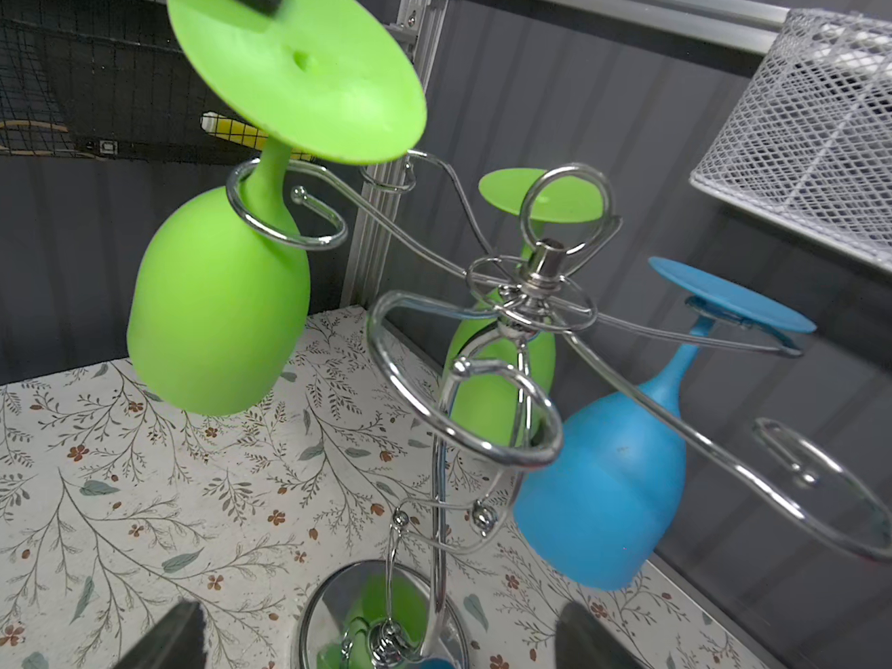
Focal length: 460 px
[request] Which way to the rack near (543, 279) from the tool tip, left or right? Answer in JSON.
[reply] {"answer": "right"}
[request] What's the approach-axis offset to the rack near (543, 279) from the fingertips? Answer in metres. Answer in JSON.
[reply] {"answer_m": 0.127}
